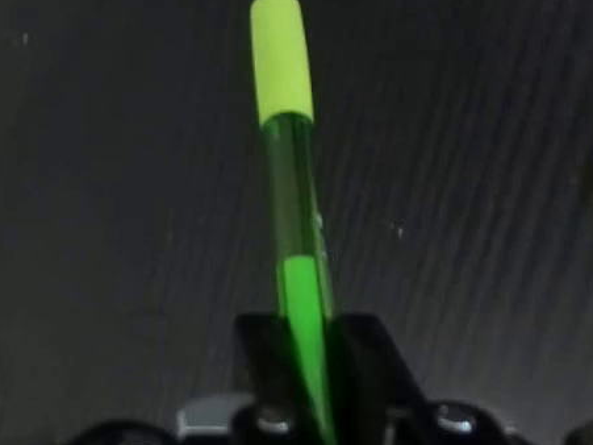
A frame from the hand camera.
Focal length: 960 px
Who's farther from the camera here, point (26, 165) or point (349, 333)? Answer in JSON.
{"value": "point (26, 165)"}
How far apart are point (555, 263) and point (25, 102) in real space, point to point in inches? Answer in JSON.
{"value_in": 6.0}
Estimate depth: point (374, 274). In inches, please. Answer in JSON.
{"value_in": 10.6}
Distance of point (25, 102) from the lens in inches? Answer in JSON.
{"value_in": 10.9}
